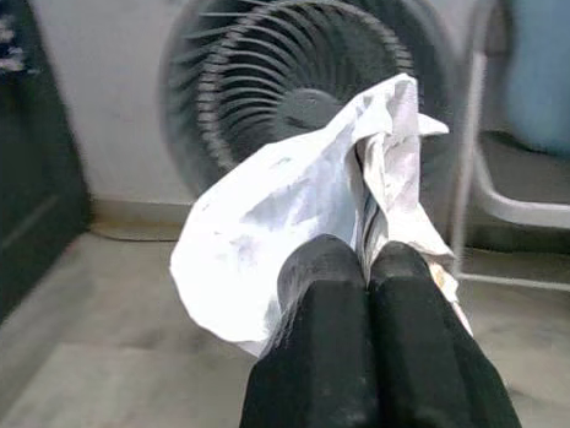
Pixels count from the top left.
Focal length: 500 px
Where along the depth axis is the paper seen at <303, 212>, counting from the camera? ~12 cm
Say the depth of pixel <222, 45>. ~41 cm
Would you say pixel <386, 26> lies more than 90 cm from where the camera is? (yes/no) no
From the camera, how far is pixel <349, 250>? ~9 cm
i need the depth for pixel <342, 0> ~40 cm
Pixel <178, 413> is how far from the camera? ~92 cm
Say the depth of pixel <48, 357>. ~104 cm
